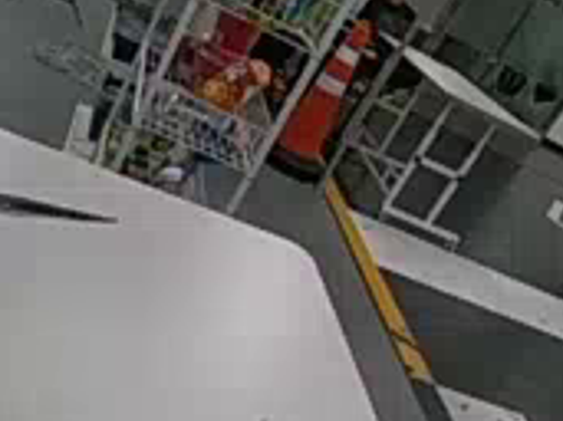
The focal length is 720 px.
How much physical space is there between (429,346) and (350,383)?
6.772 ft

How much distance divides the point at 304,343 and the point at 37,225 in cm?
30.5

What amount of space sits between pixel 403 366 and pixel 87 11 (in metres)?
3.058

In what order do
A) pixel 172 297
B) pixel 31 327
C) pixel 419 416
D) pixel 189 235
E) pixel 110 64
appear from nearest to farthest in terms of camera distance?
1. pixel 31 327
2. pixel 172 297
3. pixel 189 235
4. pixel 110 64
5. pixel 419 416

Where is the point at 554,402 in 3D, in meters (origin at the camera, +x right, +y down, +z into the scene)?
(1.056, 0.754, 2.836)

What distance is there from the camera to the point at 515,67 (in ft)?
21.472

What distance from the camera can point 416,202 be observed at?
13.678ft

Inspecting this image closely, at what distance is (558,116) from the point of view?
22.098 feet

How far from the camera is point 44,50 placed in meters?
3.420

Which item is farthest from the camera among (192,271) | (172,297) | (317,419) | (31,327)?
(192,271)

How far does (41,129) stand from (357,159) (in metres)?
2.133

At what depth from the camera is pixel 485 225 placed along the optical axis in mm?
4696

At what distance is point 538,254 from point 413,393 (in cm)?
261.7

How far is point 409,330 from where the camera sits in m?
2.757

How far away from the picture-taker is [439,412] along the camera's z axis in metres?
2.325

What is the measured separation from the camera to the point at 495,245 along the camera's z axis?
4.375 metres

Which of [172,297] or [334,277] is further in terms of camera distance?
[334,277]

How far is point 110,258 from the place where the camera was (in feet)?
2.366

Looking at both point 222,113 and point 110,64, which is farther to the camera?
point 110,64

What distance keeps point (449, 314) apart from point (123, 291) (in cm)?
259.3

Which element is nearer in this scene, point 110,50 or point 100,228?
point 100,228

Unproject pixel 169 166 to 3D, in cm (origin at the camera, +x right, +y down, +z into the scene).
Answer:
(-25.6, -9.9, 161.8)

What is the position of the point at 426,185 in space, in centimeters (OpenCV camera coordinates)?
(86.9, -14.3, 447.0)
